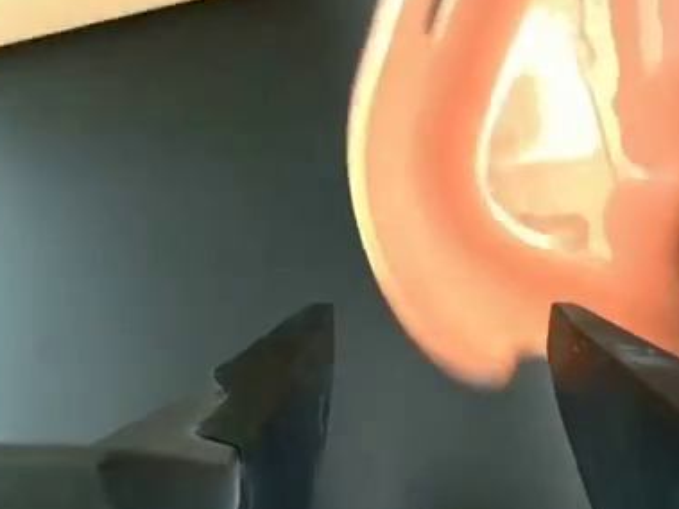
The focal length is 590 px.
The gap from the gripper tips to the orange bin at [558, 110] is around one hundred twenty-three millimetres.
